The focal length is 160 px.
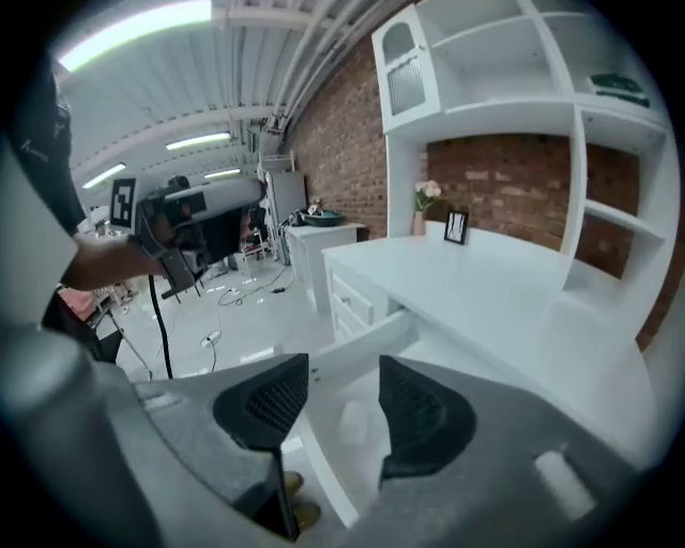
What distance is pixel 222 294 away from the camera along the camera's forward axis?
215.1cm

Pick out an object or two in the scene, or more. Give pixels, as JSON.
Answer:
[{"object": "block", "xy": [352, 419]}]

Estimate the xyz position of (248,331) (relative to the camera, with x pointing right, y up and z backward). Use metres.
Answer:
(-0.968, -0.594, -1.464)

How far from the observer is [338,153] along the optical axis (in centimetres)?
154.6

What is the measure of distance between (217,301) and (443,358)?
265.7cm

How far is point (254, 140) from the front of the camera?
2919 millimetres

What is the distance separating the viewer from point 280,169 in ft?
10.178

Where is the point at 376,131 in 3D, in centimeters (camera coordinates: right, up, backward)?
(25.6, 112.0, -101.9)

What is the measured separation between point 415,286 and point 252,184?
375mm

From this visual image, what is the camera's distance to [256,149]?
341.7cm

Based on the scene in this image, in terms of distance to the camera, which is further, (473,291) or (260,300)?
(260,300)

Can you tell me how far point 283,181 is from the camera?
93.23 inches

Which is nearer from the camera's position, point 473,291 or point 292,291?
point 473,291

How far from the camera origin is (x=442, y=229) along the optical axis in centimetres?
76.9

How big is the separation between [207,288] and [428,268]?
329.2 centimetres

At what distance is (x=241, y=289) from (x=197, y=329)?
0.922 metres

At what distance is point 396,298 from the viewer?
351mm
